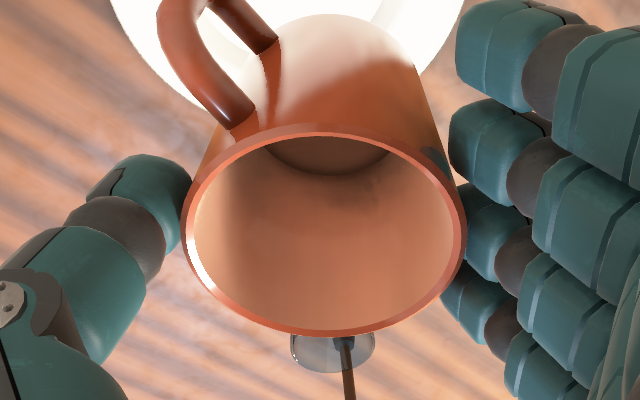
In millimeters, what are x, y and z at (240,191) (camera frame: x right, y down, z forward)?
(-31, -3, 213)

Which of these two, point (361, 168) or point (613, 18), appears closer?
point (361, 168)

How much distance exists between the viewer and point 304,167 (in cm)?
25.4

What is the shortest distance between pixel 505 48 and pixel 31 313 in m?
0.119

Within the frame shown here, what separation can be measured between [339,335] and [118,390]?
95mm

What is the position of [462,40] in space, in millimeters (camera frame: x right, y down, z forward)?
(37, -42, 142)

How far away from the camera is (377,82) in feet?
0.543

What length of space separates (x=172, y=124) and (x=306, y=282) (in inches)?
11.97

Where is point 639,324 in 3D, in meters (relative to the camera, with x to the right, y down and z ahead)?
(0.036, 0.014, 0.062)

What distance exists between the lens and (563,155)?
0.131 m

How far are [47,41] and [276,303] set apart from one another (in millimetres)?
338

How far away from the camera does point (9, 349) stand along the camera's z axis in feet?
0.330

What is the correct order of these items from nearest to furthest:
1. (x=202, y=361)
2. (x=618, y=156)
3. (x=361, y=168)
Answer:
(x=618, y=156) < (x=361, y=168) < (x=202, y=361)

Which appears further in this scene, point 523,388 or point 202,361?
point 202,361

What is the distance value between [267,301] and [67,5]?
32.6 cm

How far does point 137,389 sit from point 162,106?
1.312ft

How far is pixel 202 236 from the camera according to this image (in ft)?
0.567

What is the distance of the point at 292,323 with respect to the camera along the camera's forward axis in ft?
0.618

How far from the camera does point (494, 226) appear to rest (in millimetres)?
156

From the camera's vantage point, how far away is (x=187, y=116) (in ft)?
1.516

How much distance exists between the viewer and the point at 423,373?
0.694 metres

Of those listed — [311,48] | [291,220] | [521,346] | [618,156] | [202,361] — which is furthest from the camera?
[202,361]

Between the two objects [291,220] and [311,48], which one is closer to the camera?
[311,48]
